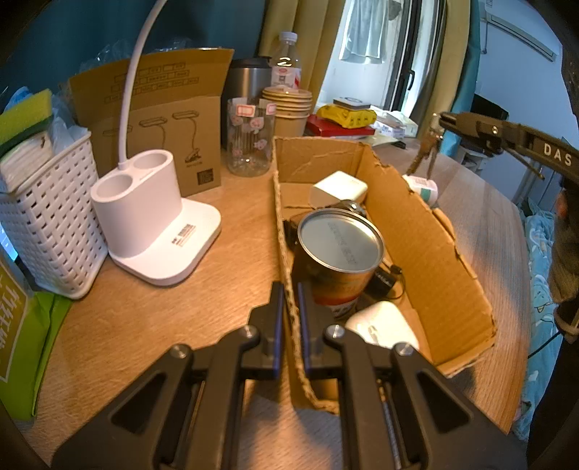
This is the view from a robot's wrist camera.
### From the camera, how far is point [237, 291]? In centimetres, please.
Approximately 16.7 centimeters.

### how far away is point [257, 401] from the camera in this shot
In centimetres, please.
Approximately 10.8 centimeters.

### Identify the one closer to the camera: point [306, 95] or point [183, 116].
Point [183, 116].

